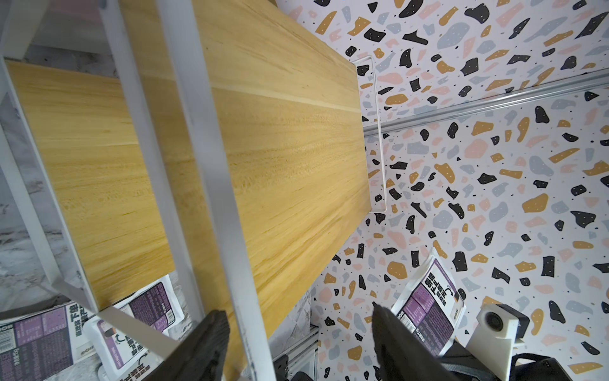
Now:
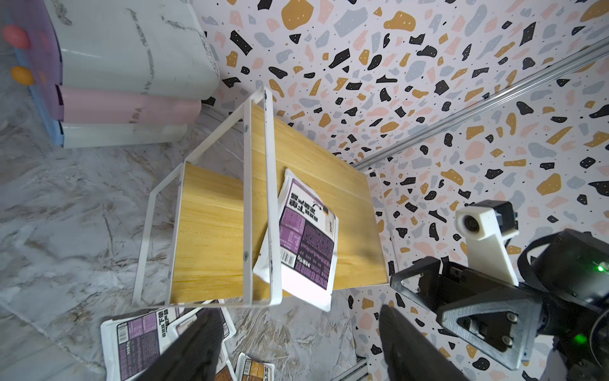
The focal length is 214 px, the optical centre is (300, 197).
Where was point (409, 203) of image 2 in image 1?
[393, 190]
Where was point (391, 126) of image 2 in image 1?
[399, 99]
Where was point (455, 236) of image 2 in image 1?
[430, 233]
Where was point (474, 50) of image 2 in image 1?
[529, 28]
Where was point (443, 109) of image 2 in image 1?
[461, 93]
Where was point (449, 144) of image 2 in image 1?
[452, 135]
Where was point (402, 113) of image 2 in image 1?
[417, 87]
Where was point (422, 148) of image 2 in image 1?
[422, 132]
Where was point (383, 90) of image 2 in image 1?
[407, 51]
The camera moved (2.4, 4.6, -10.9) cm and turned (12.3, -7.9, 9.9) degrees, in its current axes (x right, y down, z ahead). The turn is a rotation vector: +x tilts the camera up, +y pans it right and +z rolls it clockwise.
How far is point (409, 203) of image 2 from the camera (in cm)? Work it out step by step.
Same point in image 1: (393, 190)
Lens distortion: small
Without the rotation = (393, 190) rotated by (-12.3, 7.9, -9.9) degrees = (433, 217)
Parallax in x = 433 - 409 = 24 px
Pixels from centre = 433 - 300 = 133 px
Depth = (focal length × move right - pixels from centre × move ahead) / parallax = (214 × 2.4 - 133 × (-10.9)) / 24 = (513.6 - (-1449.7)) / 24 = 1963.3 / 24 = 81.8 cm
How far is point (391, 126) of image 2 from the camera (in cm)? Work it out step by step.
Same point in image 1: (399, 99)
Lens distortion: small
Without the rotation = (399, 99) rotated by (-12.3, 7.9, -9.9) degrees = (413, 128)
Parallax in x = 413 - 391 = 22 px
Pixels from centre = 413 - 300 = 113 px
Depth = (focal length × move right - pixels from centre × move ahead) / parallax = (214 × 2.4 - 113 × (-10.9)) / 22 = (513.6 - (-1231.7)) / 22 = 1745.3 / 22 = 79.3 cm
